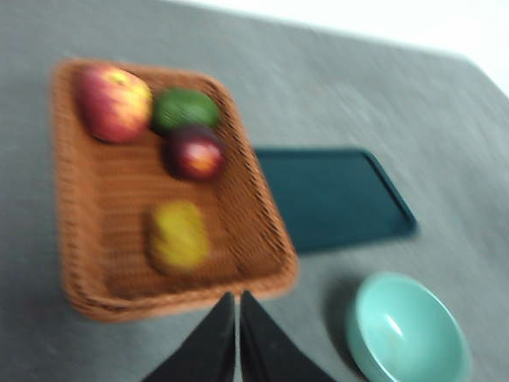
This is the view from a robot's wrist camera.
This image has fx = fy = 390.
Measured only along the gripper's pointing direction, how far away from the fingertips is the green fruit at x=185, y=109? about 34.3 cm
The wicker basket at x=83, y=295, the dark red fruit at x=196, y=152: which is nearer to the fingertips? the wicker basket
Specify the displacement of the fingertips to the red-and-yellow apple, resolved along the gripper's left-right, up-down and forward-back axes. 12.2 cm left, 3.3 cm up, 29.7 cm forward
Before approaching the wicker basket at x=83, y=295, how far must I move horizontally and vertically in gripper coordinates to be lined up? 11.0 cm left, 8.5 cm down
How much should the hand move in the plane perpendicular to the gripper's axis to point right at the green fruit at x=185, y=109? 6.0 cm left, 2.1 cm up
